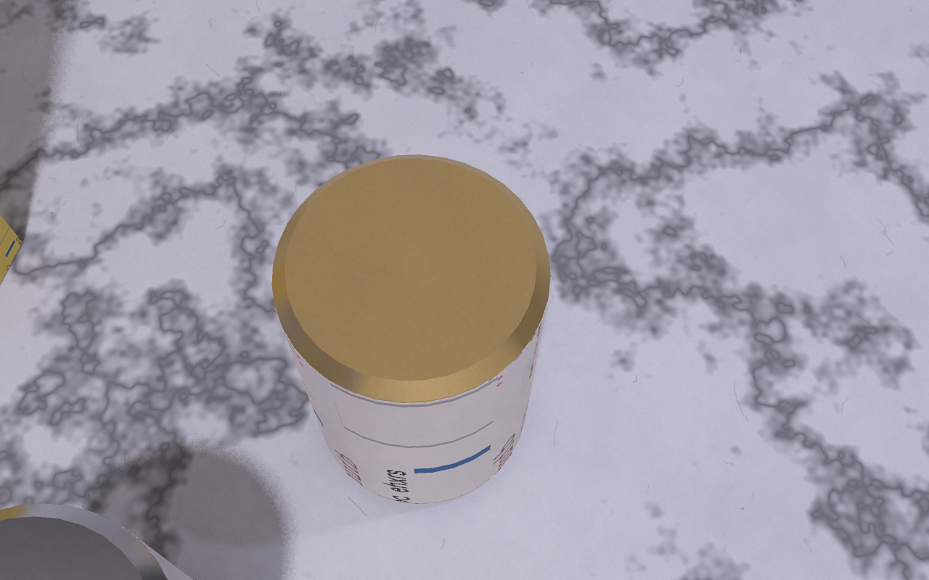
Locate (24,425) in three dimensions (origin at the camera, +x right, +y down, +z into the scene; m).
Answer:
(-0.157, 0.049, 0.351)

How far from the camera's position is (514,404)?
0.289m

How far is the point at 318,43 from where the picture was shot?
0.430m

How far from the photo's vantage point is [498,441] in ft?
1.005

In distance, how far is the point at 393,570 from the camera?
0.330m

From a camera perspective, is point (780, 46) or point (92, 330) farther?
point (780, 46)

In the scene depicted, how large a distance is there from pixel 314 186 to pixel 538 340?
0.160 metres

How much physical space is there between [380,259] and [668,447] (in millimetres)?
147

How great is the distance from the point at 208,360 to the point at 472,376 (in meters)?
0.152

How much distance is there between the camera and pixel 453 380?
0.802 feet

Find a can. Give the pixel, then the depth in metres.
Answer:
[414,321], 0.250 metres

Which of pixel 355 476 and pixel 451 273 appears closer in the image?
pixel 451 273

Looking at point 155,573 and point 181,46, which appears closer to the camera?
point 155,573

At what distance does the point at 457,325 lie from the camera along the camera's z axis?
0.819ft

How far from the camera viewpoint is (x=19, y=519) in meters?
0.227

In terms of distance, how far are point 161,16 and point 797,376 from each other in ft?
1.013

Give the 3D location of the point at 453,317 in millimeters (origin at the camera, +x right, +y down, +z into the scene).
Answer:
(-3, 7, 251)

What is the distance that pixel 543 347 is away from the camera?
0.367 m
